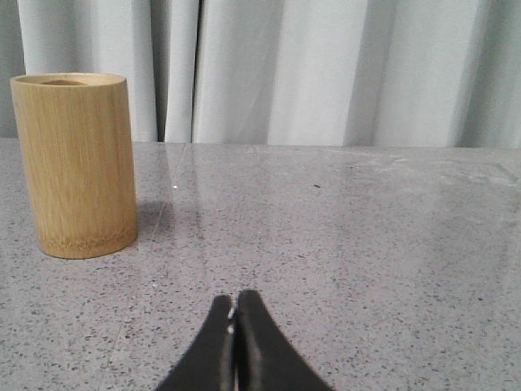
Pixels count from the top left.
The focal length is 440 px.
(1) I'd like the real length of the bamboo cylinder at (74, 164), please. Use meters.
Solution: It's about 0.150 meters long.
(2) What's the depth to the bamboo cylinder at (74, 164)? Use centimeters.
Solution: It's about 30.9 centimeters away.
